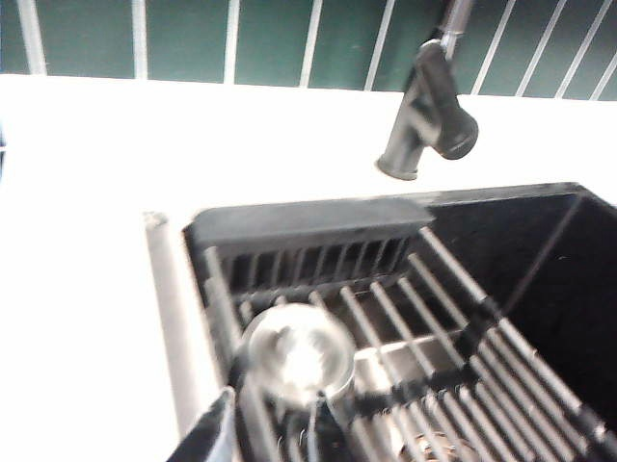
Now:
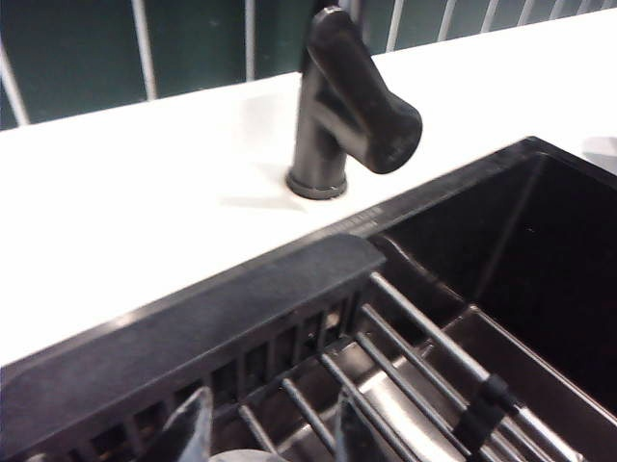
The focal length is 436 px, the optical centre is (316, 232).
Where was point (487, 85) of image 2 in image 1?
[553, 142]
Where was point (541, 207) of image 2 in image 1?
[572, 238]
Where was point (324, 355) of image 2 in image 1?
[373, 283]
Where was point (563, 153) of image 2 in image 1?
[598, 199]
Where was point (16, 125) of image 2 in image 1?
[224, 82]
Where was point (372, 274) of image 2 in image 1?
[421, 229]
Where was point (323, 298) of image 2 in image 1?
[386, 229]
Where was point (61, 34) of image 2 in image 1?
[266, 33]
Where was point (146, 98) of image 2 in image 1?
[299, 86]
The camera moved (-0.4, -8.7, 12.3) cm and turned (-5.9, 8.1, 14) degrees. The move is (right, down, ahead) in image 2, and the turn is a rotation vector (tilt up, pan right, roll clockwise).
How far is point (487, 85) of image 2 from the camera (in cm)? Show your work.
Same point in image 1: (553, 142)
Lens distortion: small
With the camera's turn undone = (553, 142) rotated by (5.9, -8.1, -14) degrees = (452, 55)
Shift in x = 452 - 487 = -35 px
Pixels from centre = 452 - 316 = 136 px
Depth = (focal length * move right - pixels from centre * move ahead) / shift = (436 * (-0.4) - 136 * 12.3) / (-35) = (-174.4 - 1672.8) / (-35) = -1847.2 / (-35) = 52.8 cm
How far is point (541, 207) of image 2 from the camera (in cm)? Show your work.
Same point in image 1: (572, 238)
Lens distortion: small
With the camera's turn undone = (572, 238) rotated by (5.9, -8.1, -14) degrees = (487, 143)
Shift in y = 143 - 207 = -64 px
Pixels from centre = 143 - 232 = -89 px
Depth = (focal length * move down - pixels from centre * move ahead) / shift = (436 * (-8.7) - (-89) * 12.3) / (-64) = (-3793.2 - (-1094.7)) / (-64) = -2698.5 / (-64) = 42.2 cm
